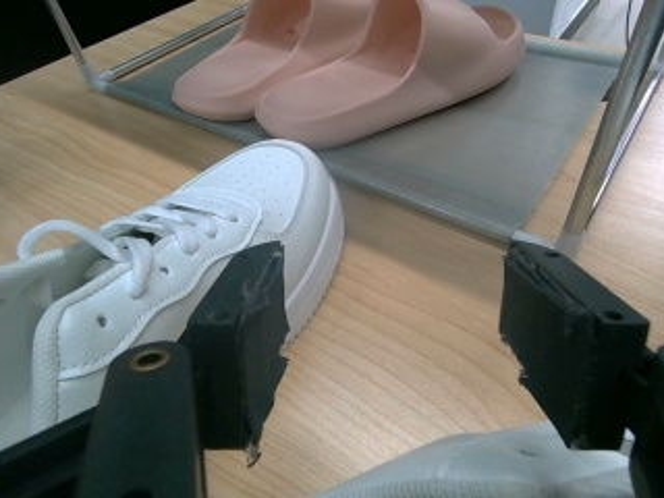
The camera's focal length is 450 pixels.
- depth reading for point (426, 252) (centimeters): 26.8
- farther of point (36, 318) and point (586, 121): point (586, 121)
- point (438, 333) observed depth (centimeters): 23.0
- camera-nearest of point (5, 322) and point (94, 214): point (5, 322)
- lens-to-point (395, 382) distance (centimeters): 21.5
